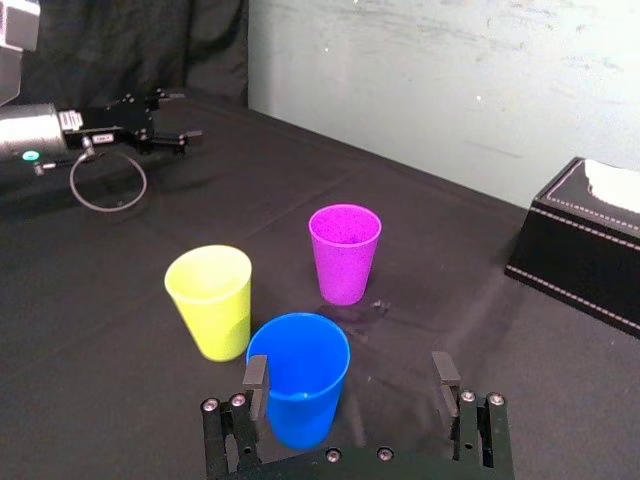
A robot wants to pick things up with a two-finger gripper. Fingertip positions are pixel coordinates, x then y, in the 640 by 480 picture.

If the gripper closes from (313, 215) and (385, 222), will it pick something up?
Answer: No

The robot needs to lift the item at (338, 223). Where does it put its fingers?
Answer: [[298, 246], [389, 252]]

